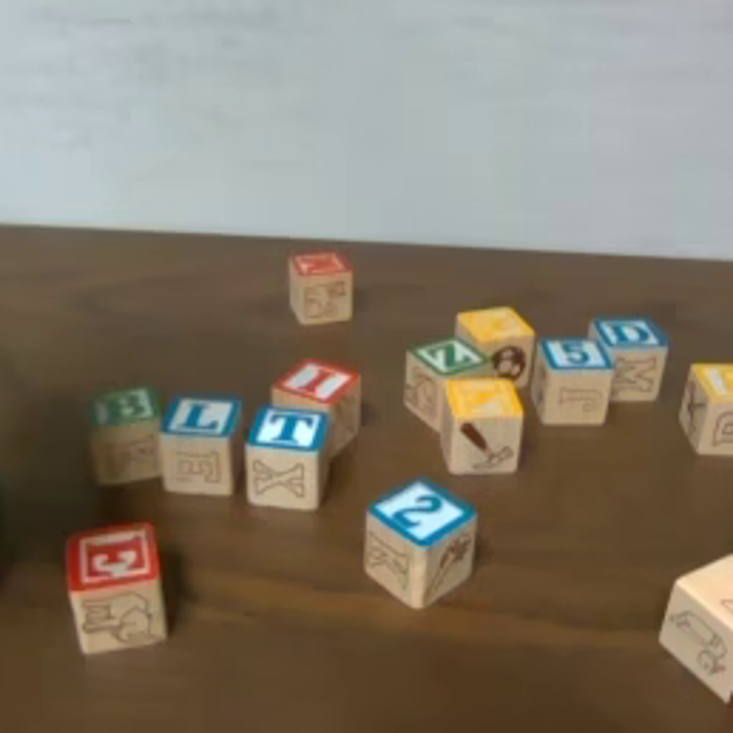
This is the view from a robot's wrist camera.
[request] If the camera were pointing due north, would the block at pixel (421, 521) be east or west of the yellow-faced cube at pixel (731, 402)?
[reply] west
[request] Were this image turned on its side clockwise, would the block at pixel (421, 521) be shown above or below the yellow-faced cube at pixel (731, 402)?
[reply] above
